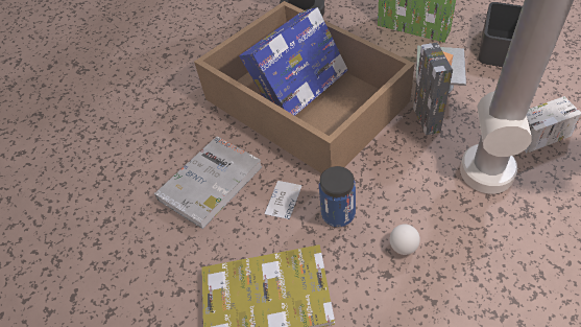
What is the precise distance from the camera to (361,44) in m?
1.162

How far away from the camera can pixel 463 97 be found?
1181 mm

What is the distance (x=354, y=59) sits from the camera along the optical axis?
3.986 ft

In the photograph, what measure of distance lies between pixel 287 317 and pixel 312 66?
571 millimetres

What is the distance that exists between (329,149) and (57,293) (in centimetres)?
55.9

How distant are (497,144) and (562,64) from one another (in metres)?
0.509

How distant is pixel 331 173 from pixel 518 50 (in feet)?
1.277

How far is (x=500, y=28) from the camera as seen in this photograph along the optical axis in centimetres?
131.9

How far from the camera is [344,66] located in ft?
4.008

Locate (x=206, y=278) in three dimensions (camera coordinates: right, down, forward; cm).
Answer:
(-15.0, 20.7, 93.9)

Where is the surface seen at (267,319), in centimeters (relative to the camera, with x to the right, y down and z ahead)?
(-3.7, 26.6, 87.8)

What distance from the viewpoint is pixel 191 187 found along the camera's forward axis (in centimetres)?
106.1

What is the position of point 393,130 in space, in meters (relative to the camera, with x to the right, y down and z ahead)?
(0.239, -0.077, 1.137)

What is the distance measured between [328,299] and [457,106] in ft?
1.885

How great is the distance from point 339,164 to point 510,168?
1.169 feet

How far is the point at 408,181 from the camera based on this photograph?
1.044 meters

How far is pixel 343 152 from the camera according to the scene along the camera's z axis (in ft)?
3.414

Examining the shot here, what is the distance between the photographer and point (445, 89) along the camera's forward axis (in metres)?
1.011
